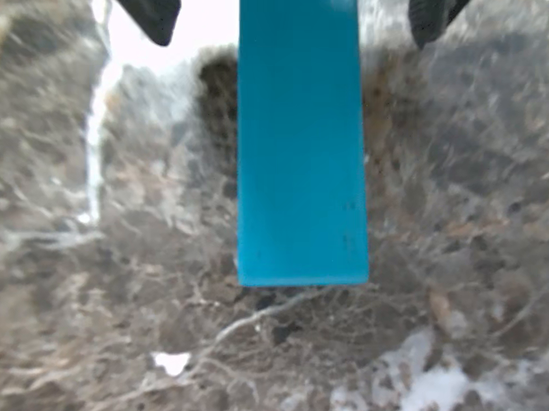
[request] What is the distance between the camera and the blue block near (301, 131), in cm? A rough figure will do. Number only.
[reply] 9
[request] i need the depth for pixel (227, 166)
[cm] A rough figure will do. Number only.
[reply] 10
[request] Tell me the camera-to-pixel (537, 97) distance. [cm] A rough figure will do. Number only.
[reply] 10
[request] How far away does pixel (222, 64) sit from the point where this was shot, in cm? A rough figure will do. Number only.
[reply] 11
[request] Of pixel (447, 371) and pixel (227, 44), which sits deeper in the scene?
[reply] pixel (227, 44)
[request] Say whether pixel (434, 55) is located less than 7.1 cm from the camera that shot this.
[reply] No.
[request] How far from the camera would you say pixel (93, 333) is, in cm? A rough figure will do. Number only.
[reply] 10
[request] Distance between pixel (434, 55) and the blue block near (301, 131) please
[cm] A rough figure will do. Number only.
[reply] 5
